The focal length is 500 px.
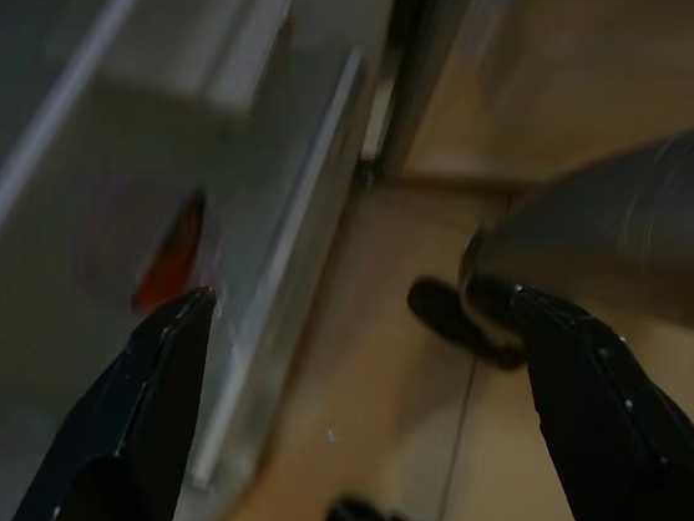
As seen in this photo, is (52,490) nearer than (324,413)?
Yes

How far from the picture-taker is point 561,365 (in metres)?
0.088

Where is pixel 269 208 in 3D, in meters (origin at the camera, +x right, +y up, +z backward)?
(-0.069, 0.046, -0.442)

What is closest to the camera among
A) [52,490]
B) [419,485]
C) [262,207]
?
[52,490]

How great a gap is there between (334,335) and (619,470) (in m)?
0.640

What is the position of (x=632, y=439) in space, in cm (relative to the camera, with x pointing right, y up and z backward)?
(3.9, -2.5, -6.9)

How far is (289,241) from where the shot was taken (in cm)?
42.4

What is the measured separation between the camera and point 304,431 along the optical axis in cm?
67.9

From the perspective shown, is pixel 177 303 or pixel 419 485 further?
pixel 419 485

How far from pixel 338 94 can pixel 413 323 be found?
1.234ft

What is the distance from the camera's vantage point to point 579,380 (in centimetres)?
8.2

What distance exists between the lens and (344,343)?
0.705 meters

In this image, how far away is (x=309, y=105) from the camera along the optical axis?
47.4 centimetres

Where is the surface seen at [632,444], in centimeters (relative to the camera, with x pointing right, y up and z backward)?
(3.9, -2.5, -6.9)

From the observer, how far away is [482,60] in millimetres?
533

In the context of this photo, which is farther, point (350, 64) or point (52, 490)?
point (350, 64)

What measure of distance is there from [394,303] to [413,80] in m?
0.304

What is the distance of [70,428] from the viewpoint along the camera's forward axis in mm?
67

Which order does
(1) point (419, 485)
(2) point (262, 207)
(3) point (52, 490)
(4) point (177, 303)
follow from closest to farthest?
1. (3) point (52, 490)
2. (4) point (177, 303)
3. (2) point (262, 207)
4. (1) point (419, 485)

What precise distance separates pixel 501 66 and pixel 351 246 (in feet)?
1.035

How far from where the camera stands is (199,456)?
37.3 centimetres

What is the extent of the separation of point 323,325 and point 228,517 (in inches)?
10.93

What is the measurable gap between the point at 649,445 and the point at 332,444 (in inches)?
25.72
